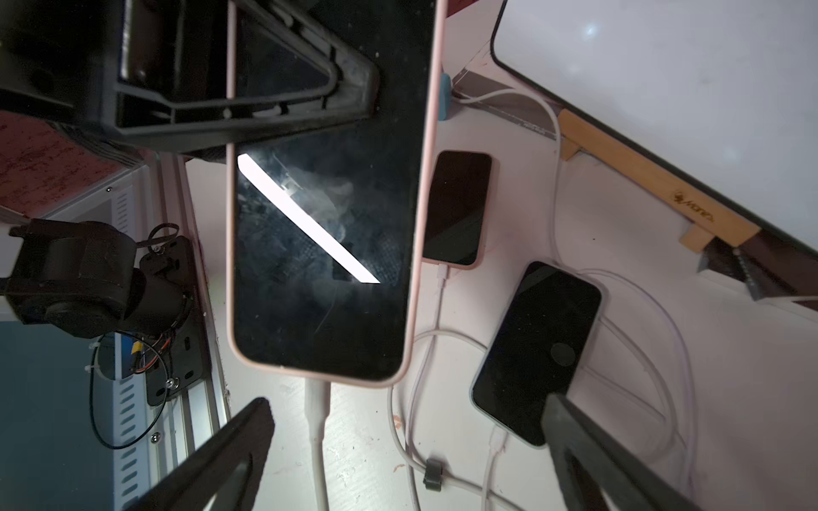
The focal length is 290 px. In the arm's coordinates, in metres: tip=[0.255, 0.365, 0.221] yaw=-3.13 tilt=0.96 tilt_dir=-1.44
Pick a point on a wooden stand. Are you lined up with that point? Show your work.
Wooden stand: pixel (717, 220)
Going straight down, the gripper lands at: (441, 414)
Gap right in the picture ~ 0.251 m
Gap up in the picture ~ 0.142 m
Picture right, in the arm's axes = (cos(yaw), sin(yaw)) = (cos(-3.13), sin(-3.13)) = (-1.000, -0.012)
Picture up, in the arm's axes = (-sin(yaw), cos(yaw)) = (0.012, -1.000)
Move = gap right * picture right + gap up * picture up = 0.251 * (-1.000, -0.012) + 0.142 * (0.012, -1.000) = (-0.249, -0.145) m
New position = tip + move = (0.255, 0.365) + (-0.249, -0.145) = (0.006, 0.220) m
Length of the move = sqrt((-0.249)**2 + (-0.145)**2) = 0.288 m
Lined up (within 0.02 m)? 0.288 >= 0.02, so no
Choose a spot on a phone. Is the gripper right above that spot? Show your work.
Phone: pixel (549, 320)
Going straight down, the gripper lands at: (441, 414)
Gap right in the picture ~ 0.110 m
Gap up in the picture ~ 0.077 m
Picture right, in the arm's axes = (cos(yaw), sin(yaw)) = (cos(-3.13), sin(-3.13)) = (-1.000, -0.012)
Picture up, in the arm's axes = (-sin(yaw), cos(yaw)) = (0.012, -1.000)
Move = gap right * picture right + gap up * picture up = 0.110 * (-1.000, -0.012) + 0.077 * (0.012, -1.000) = (-0.109, -0.078) m
New position = tip + move = (0.255, 0.365) + (-0.109, -0.078) = (0.146, 0.287) m
Length of the move = sqrt((-0.109)**2 + (-0.078)**2) = 0.134 m
Lined up (within 0.02 m)? 0.134 >= 0.02, so no
